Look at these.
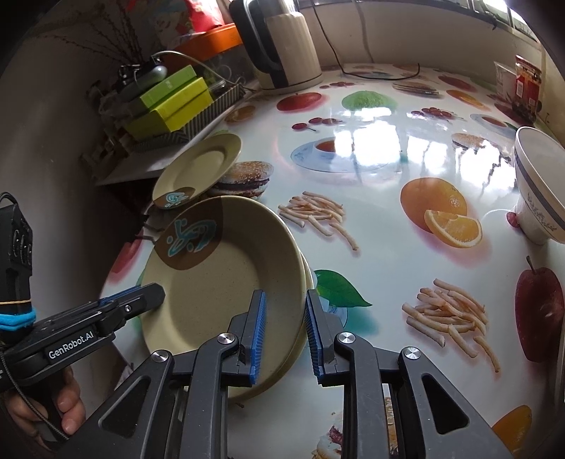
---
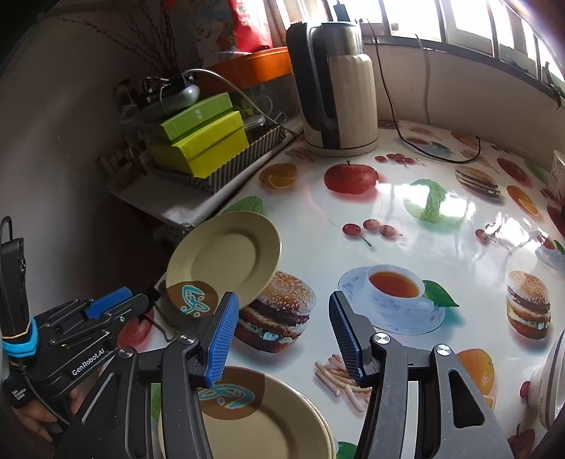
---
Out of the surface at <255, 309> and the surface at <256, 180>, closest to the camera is the surface at <255, 309>.
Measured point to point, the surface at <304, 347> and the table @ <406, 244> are 15.0 centimetres apart.
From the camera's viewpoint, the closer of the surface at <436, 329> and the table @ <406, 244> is the surface at <436, 329>.
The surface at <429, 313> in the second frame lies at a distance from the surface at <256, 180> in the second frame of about 31.3 centimetres.
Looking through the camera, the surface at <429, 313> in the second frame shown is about 15.6 centimetres away.
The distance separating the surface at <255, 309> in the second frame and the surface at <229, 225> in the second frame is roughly 12.1 centimetres.
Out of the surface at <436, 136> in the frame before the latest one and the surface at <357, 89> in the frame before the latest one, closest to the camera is the surface at <436, 136> in the frame before the latest one.
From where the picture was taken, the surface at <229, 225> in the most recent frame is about 27.9 centimetres away.
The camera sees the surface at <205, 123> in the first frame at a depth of 40.6 centimetres.
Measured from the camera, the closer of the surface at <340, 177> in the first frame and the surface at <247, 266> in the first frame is the surface at <247, 266> in the first frame.
